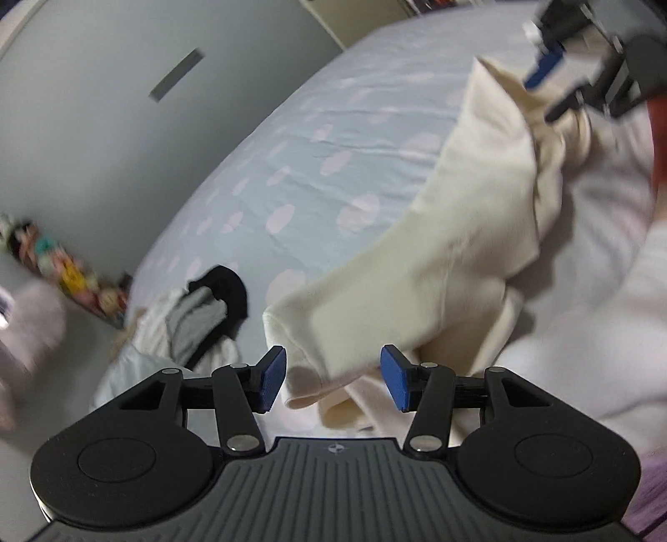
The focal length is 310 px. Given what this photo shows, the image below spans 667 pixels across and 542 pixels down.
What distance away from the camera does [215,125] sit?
1737 mm

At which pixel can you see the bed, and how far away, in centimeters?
[292, 159], 70.1 centimeters

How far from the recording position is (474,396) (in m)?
0.086

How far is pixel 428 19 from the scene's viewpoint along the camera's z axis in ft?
2.833

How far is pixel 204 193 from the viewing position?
42.70 inches

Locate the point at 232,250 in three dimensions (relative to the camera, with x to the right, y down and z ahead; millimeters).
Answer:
(-211, -57, 612)

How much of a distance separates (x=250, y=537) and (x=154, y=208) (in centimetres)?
220.3

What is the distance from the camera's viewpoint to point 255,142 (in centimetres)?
105.4

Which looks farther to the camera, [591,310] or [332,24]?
[332,24]

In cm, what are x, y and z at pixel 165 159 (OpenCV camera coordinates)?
(-110.4, -77.1, 169.8)

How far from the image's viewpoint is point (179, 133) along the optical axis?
166.4 cm

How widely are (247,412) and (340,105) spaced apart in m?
0.827

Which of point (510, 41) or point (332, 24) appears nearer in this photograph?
point (510, 41)

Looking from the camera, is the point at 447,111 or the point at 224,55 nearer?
the point at 447,111

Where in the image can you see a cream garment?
(438, 250)

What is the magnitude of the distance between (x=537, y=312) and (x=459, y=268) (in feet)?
0.289

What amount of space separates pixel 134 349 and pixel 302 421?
0.998 feet

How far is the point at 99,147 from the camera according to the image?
1.443 metres

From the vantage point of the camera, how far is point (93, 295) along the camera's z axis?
1.663 meters
